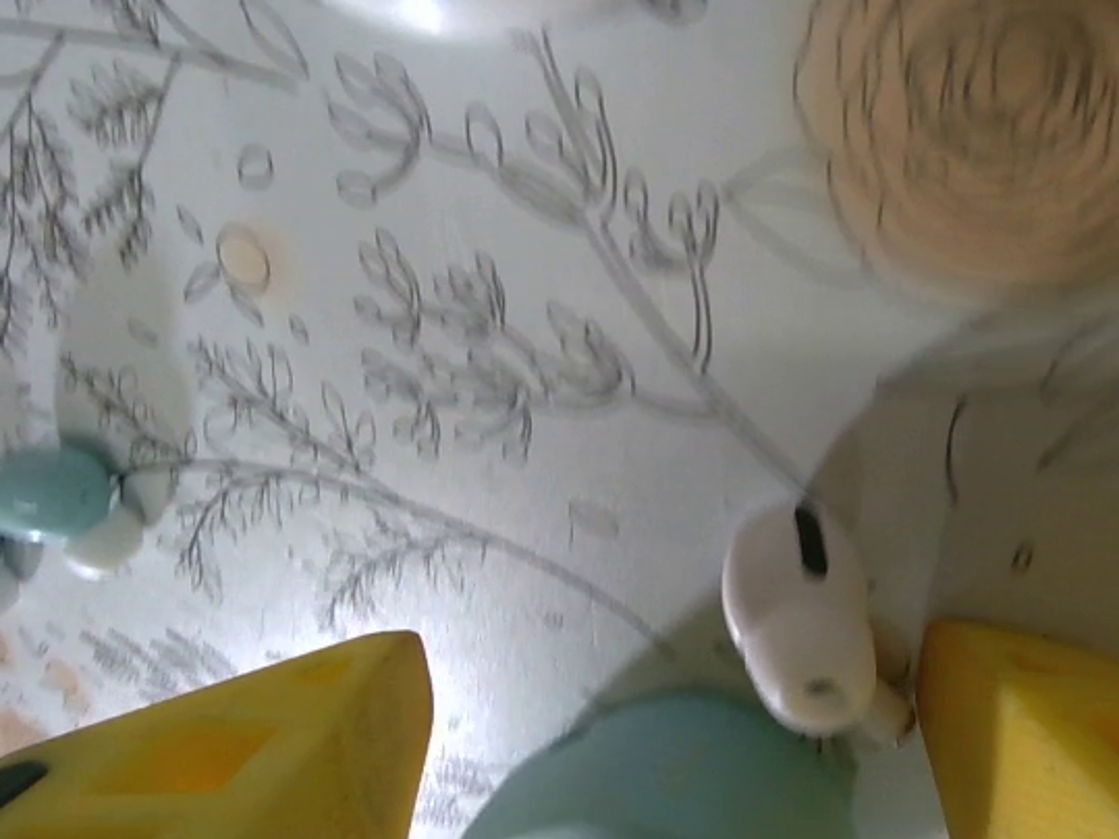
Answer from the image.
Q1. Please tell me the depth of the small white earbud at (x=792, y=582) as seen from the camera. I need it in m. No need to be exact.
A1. That's 0.08 meters.

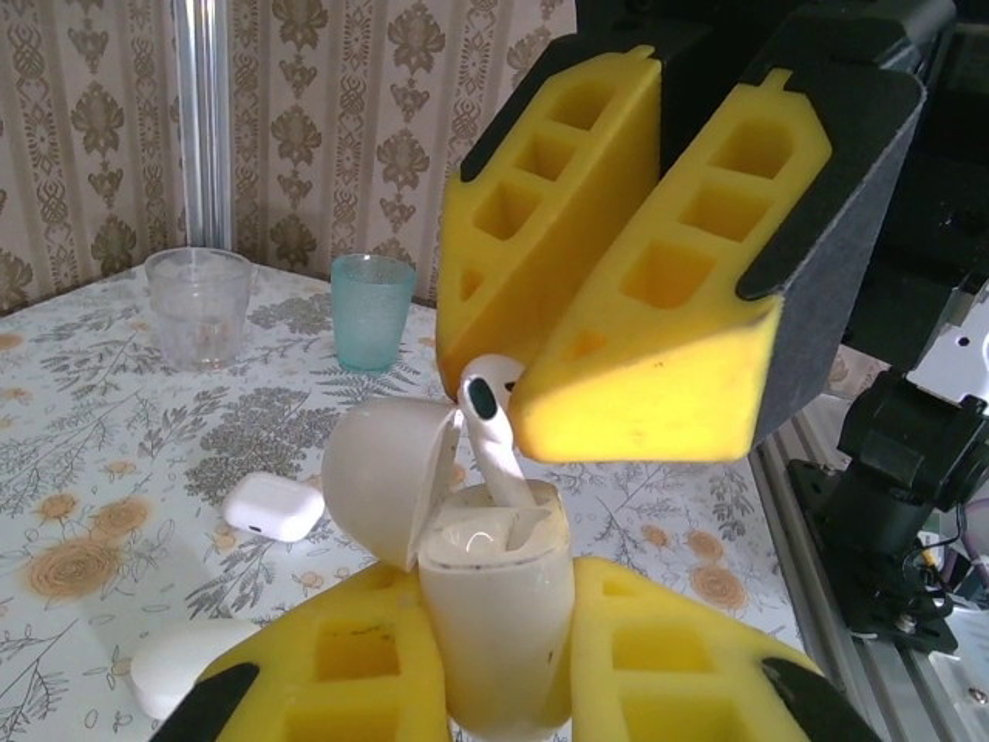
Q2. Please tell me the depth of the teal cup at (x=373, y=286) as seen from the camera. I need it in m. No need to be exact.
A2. That's 0.53 meters.

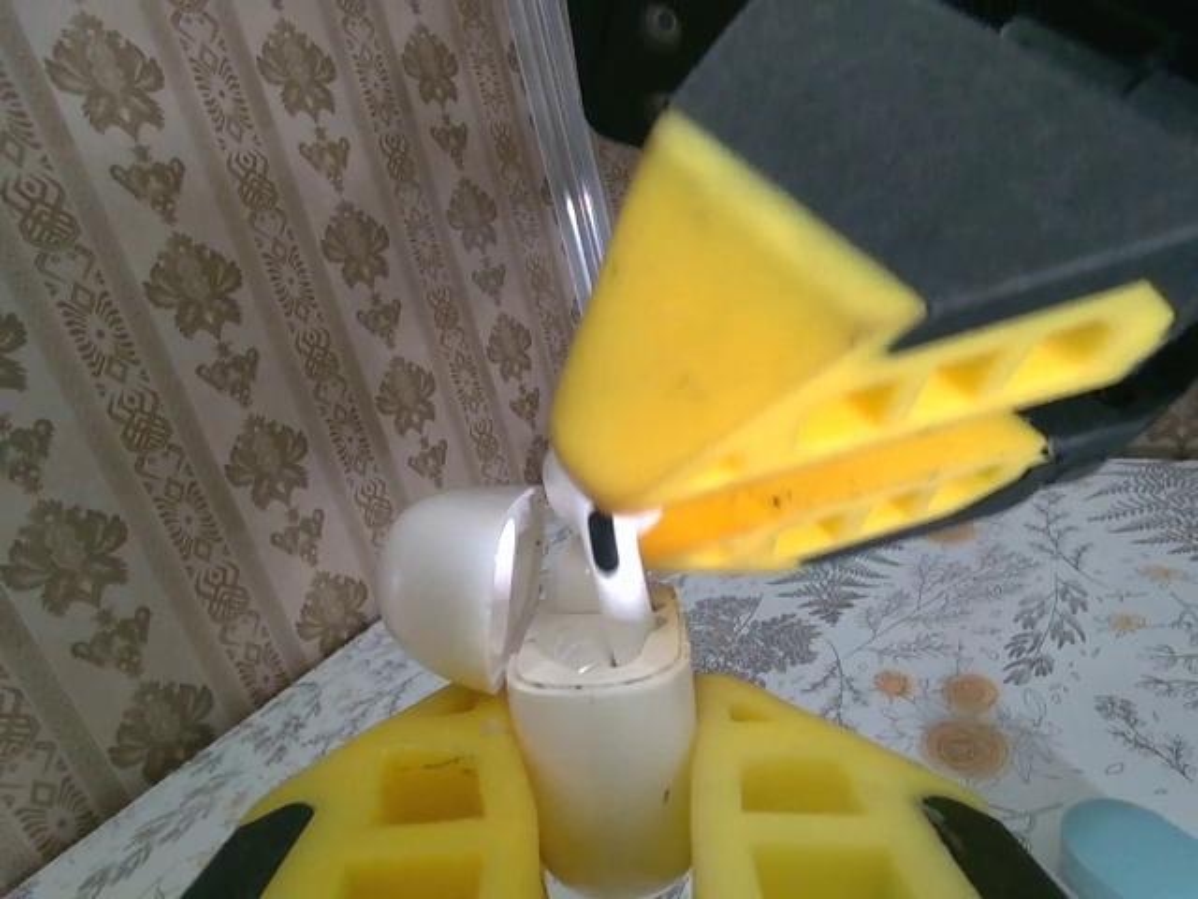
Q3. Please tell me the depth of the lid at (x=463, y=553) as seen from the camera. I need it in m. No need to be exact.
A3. That's 0.08 meters.

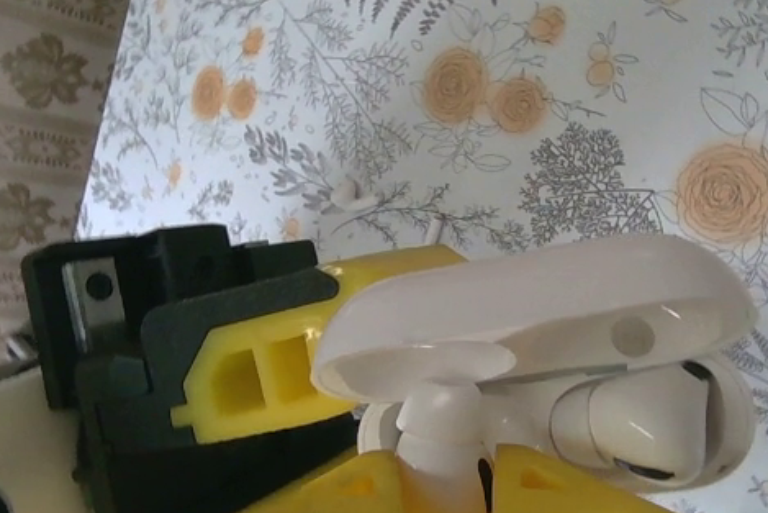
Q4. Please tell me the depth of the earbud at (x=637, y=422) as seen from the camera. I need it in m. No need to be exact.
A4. That's 0.09 meters.

